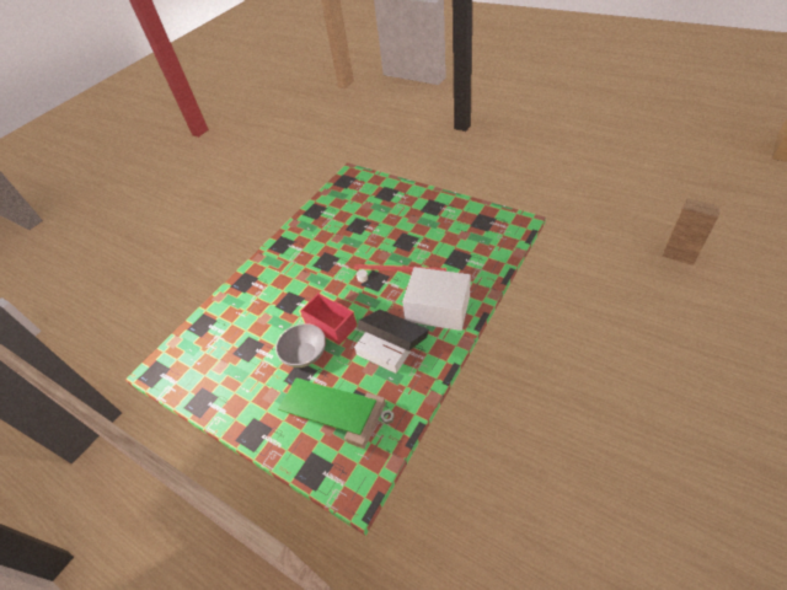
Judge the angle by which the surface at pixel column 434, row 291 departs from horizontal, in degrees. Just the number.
0
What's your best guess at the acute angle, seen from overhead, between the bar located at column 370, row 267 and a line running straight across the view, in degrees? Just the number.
9
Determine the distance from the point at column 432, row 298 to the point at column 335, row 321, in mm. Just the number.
269
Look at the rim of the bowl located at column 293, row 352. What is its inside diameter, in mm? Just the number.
117
